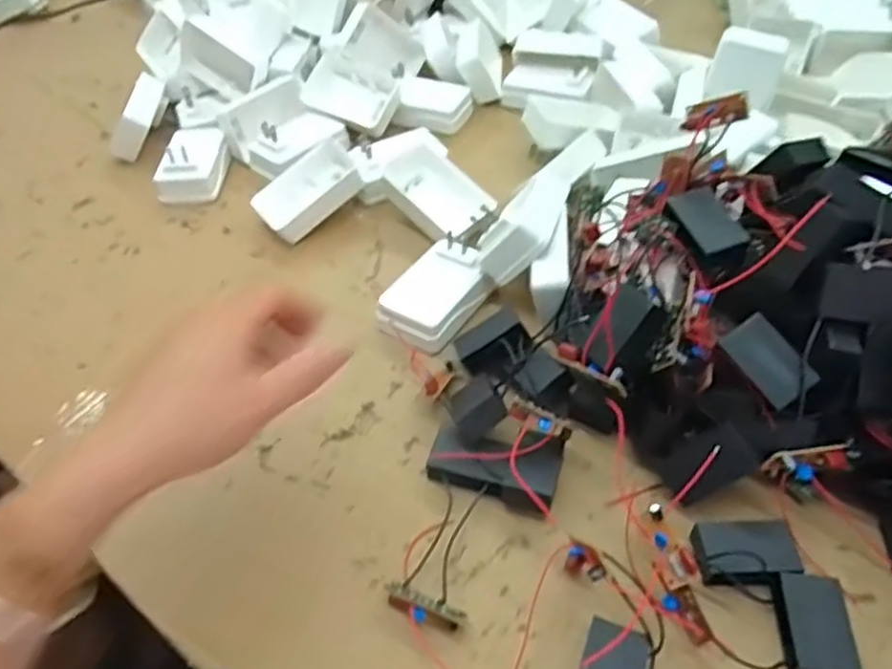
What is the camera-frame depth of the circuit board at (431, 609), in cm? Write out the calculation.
Opposite edges: (385, 589), (464, 625)
Actual span parallel to the image plane ≈ 4.5 cm
Apparent span = √((464 − 385)² + (625 − 589)²) = 87 px
Focal length ≈ 690 px
Distance = focal length × actual span / apparent span = 690 × 4.5 / 87 = 35.7 cm
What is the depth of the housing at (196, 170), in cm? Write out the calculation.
Opposite edges: (156, 167), (228, 167)
Actual span parallel to the image plane ≈ 6.6 cm
Apparent span = 228 − 156 = 72 px
Distance = focal length × actual span / apparent span = 690 × 6.6 / 72 = 63.2 cm
